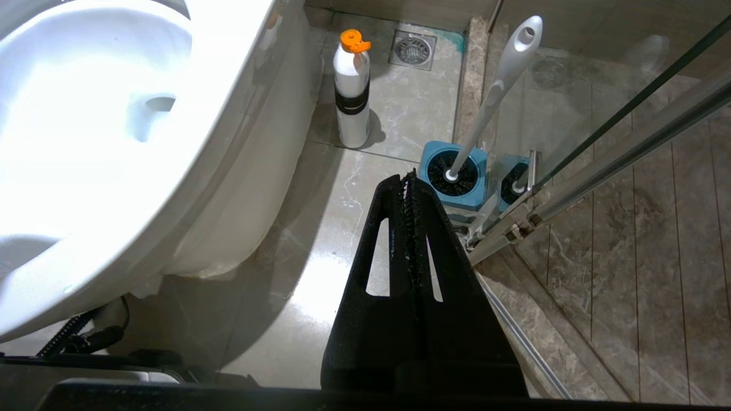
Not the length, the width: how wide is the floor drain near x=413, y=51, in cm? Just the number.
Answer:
9.7
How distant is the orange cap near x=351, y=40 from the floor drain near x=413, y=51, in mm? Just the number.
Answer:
381
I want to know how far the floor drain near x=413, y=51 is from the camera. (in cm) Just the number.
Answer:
84.6
